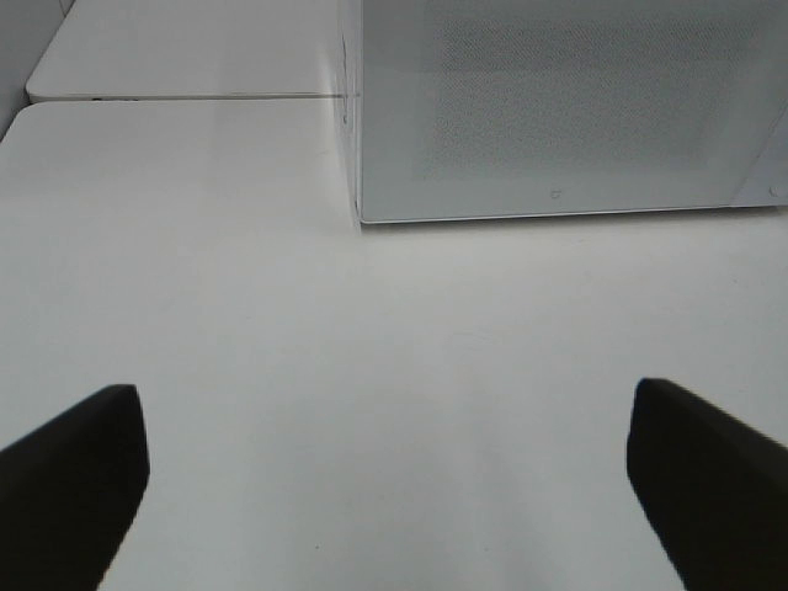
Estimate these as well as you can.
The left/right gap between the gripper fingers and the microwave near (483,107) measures 7 cm to the right.
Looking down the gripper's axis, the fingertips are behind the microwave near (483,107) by 37 cm.
